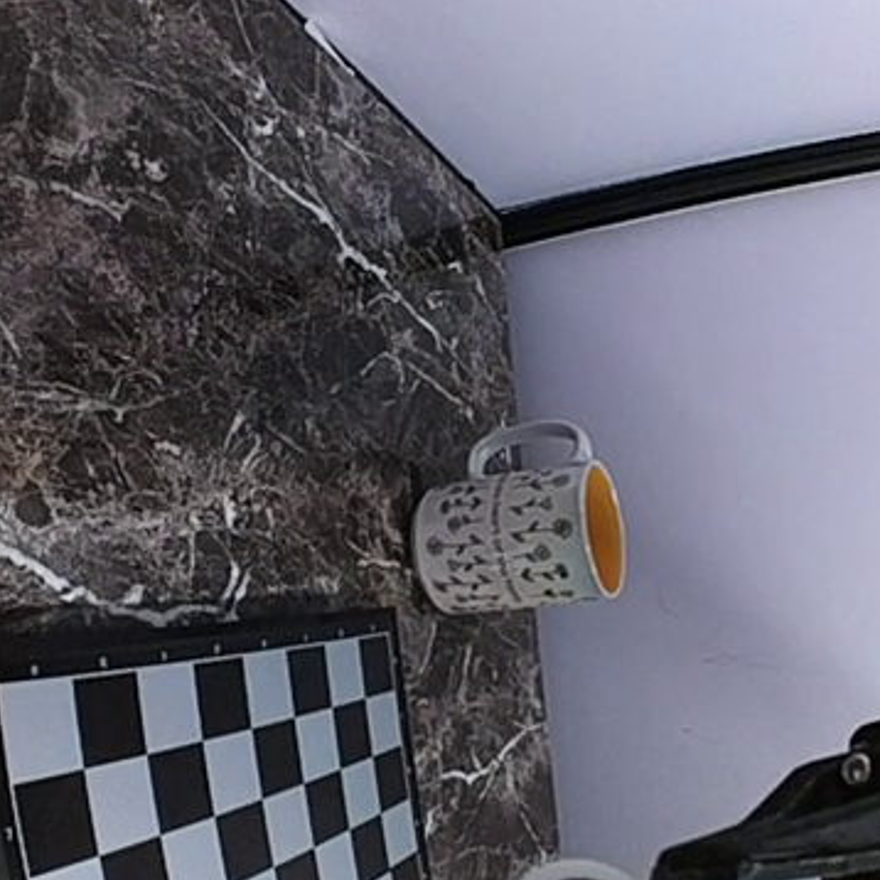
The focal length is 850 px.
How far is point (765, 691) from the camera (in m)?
0.732
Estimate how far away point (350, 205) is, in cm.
51.9
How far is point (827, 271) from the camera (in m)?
0.771
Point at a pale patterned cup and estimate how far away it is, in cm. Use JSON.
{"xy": [522, 537], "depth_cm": 50.2}
